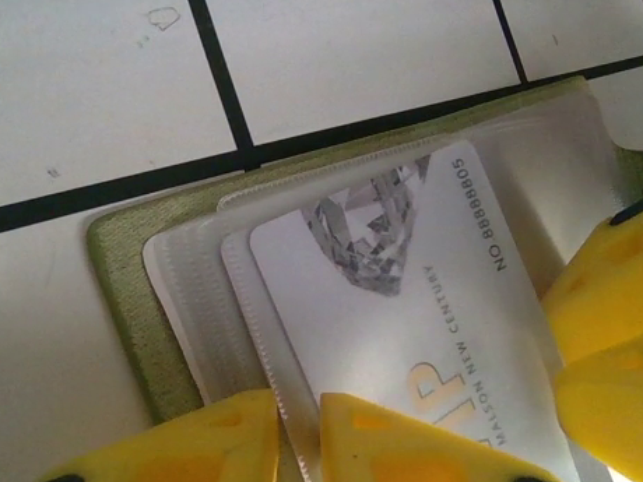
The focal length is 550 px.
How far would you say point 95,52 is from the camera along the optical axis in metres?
0.09

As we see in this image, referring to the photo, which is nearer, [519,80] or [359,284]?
[359,284]

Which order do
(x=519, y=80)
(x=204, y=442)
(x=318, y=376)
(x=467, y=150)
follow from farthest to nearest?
1. (x=519, y=80)
2. (x=467, y=150)
3. (x=318, y=376)
4. (x=204, y=442)

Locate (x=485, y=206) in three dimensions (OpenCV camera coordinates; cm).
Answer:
(3.5, -0.8, 12.1)

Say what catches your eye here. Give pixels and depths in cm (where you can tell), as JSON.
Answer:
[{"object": "credit card", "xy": [401, 301], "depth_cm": 10.7}, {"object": "desk", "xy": [11, 90], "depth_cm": 8.5}, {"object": "clear sleeves", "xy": [185, 301]}, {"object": "card holder", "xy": [125, 278], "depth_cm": 9.1}]

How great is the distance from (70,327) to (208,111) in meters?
0.05

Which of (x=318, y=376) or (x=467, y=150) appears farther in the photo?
(x=467, y=150)

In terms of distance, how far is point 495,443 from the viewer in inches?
4.42

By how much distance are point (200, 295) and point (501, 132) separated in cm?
8.7

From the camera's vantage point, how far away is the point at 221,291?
0.10 m

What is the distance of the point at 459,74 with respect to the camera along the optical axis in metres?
0.15

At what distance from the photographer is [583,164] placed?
0.16 meters

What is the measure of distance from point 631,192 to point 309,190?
0.12 metres

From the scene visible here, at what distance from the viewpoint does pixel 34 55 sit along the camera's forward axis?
8.7cm

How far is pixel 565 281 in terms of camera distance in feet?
0.43

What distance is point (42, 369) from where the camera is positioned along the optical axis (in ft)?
0.27

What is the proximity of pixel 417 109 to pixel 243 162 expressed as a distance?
52mm

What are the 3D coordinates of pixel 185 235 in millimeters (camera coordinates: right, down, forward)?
(-24, -1, 98)
